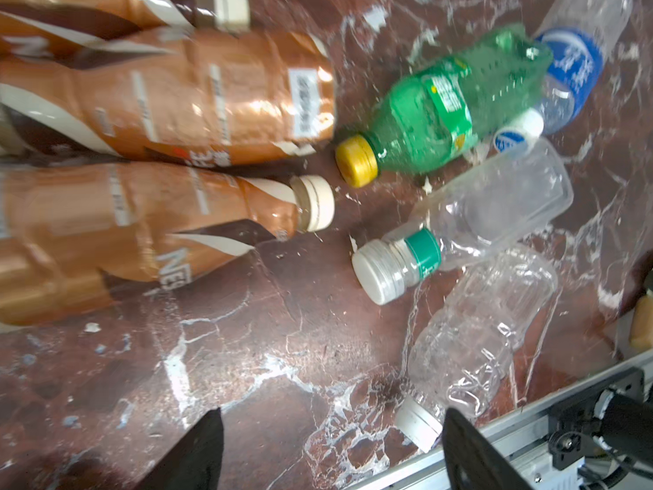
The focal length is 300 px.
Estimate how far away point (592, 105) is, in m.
0.34
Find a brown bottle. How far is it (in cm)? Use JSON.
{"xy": [33, 246], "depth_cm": 10.1}
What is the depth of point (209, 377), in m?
0.19
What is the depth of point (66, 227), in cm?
10.6
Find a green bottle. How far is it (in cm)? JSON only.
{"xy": [443, 108], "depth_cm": 18.4}
